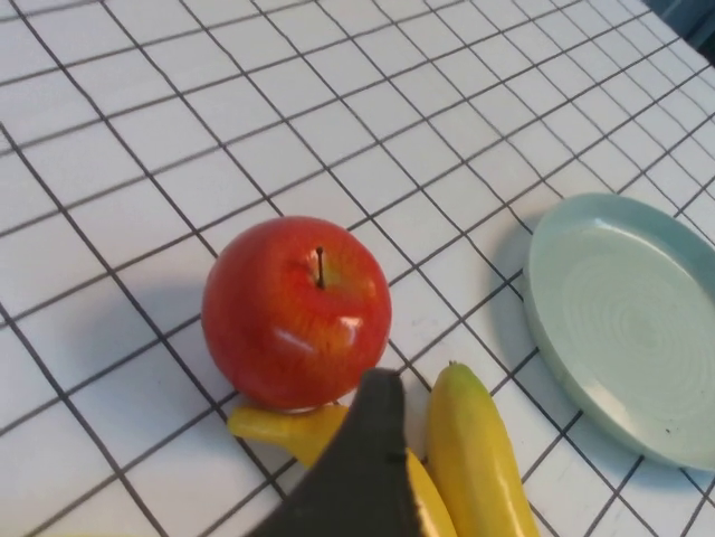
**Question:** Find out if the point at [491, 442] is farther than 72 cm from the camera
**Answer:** no

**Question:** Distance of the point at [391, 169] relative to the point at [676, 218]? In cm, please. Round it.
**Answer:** approximately 23 cm

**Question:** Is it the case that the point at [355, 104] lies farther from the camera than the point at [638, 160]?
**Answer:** no

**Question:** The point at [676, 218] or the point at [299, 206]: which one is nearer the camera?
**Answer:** the point at [299, 206]

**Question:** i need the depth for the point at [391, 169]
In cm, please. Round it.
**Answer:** approximately 44 cm

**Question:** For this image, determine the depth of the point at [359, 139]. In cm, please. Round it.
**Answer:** approximately 44 cm

